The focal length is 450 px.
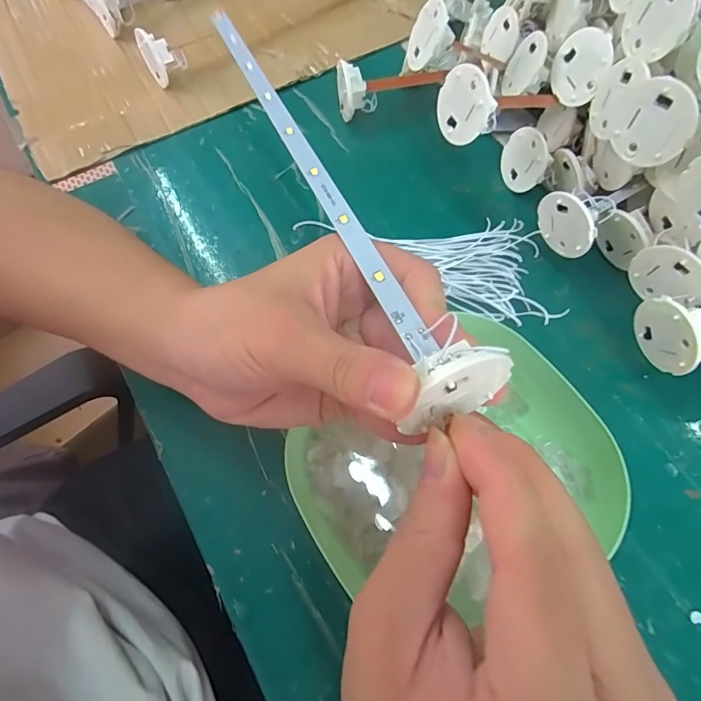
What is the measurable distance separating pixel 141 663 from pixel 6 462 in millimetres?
304

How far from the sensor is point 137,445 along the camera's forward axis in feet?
1.534

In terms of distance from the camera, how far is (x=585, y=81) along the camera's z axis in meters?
0.266

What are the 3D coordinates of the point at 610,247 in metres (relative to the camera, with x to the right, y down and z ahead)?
(0.160, -0.063, 0.280)

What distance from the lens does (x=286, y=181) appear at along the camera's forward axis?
32.7 centimetres

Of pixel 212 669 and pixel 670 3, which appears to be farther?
pixel 212 669

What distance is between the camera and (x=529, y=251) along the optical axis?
0.289 m

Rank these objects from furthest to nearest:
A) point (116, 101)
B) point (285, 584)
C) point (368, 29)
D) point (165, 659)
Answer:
point (368, 29), point (116, 101), point (165, 659), point (285, 584)

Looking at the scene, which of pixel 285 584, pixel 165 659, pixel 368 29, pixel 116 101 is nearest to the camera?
pixel 285 584

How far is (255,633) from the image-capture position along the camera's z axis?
8.34 inches

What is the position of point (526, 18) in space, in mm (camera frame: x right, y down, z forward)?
(114, -216, 295)

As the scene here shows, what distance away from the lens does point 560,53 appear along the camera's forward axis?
0.899 ft

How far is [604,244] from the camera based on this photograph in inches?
11.09

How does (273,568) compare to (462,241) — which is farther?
(462,241)

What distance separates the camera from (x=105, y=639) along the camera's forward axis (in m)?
0.305

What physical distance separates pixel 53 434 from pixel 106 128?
52.1 centimetres

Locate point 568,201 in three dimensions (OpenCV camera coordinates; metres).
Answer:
(0.120, -0.082, 0.249)

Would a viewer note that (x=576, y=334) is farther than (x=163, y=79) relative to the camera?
No

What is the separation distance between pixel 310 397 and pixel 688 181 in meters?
0.179

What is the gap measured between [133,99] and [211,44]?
77mm

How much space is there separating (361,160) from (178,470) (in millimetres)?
258

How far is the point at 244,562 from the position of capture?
8.82 inches

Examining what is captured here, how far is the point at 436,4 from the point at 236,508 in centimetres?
31.3
